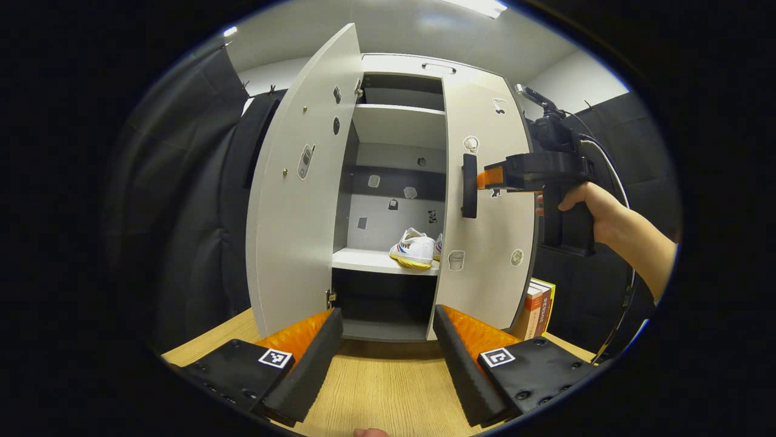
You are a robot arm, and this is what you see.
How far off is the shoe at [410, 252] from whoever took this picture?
397 mm

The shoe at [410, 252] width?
84 mm

